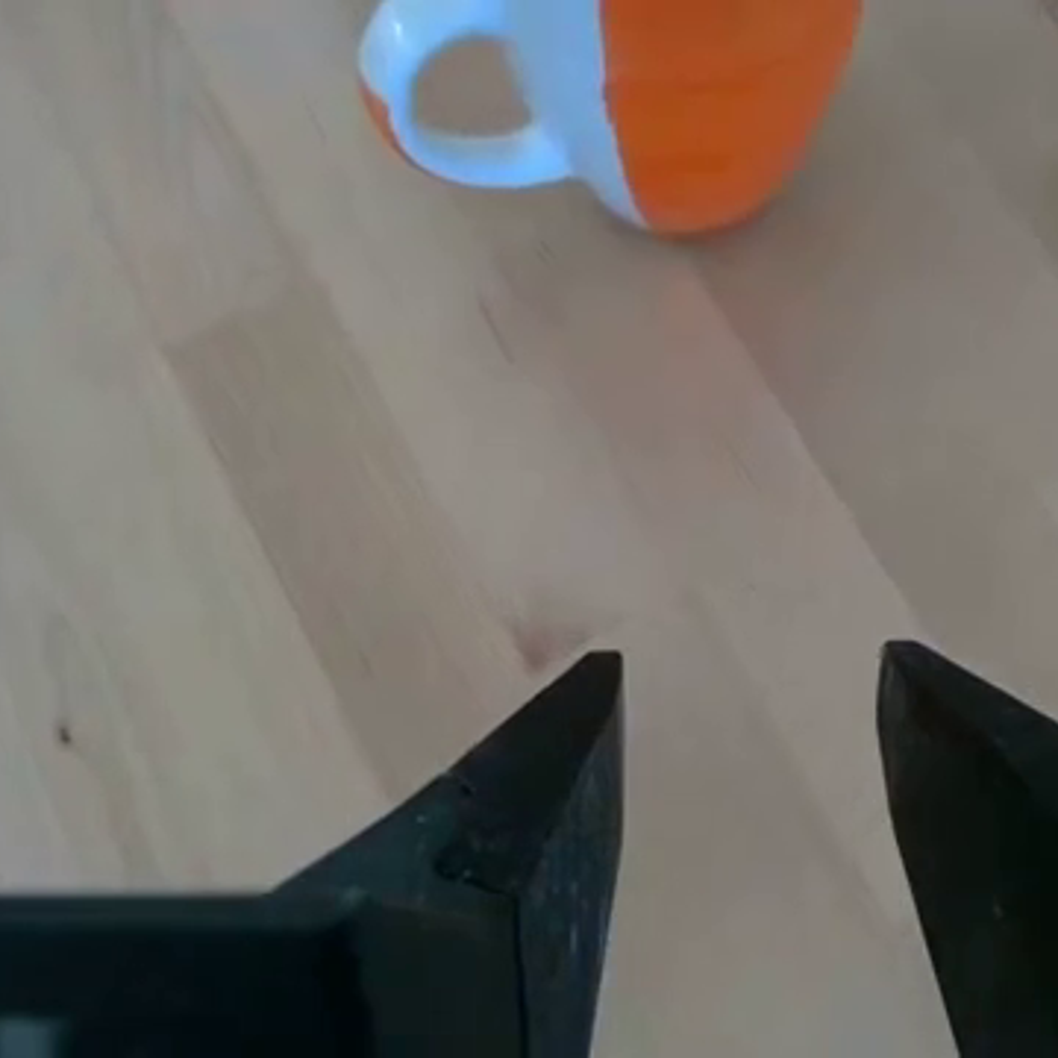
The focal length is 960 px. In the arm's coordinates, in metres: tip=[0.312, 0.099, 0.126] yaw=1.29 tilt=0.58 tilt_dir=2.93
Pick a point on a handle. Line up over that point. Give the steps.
Handle: pixel (518, 160)
Going straight down, the gripper lands at: (727, 720)
Error right in the image ≈ -0.049 m
Error up in the image ≈ 0.128 m
Image right, in the arm's axes = (cos(yaw), sin(yaw)) = (cos(1.29), sin(1.29)) = (0.277, 0.961)
Image up, in the arm's axes = (-sin(yaw), cos(yaw)) = (-0.961, 0.277)
Move = error right × image right + error up × image up = -0.049 × (0.277, 0.961) + 0.128 × (-0.961, 0.277) = (-0.137, -0.012) m
New position = tip + move = (0.312, 0.099) + (-0.137, -0.012) = (0.175, 0.087) m
Length of the move = √((-0.137)² + (-0.012)²) = 0.138 m
Already lined up (within 0.02 m)? 0.138 ≥ 0.02, so no
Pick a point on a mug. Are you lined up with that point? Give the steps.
Mug: pixel (674, 86)
Going straight down, the gripper lands at: (727, 720)
Error right in the image ≈ -0.011 m
Error up in the image ≈ 0.124 m
Image right, in the arm's axes = (cos(yaw), sin(yaw)) = (cos(1.29), sin(1.29)) = (0.277, 0.961)
Image up, in the arm's axes = (-sin(yaw), cos(yaw)) = (-0.961, 0.277)
Move = error right × image right + error up × image up = -0.011 × (0.277, 0.961) + 0.124 × (-0.961, 0.277) = (-0.122, 0.024) m
New position = tip + move = (0.312, 0.099) + (-0.122, 0.024) = (0.190, 0.123) m
Length of the move = √((-0.122)² + 0.024²) = 0.124 m
Lined up (within 0.02 m)? 0.124 ≥ 0.02, so no
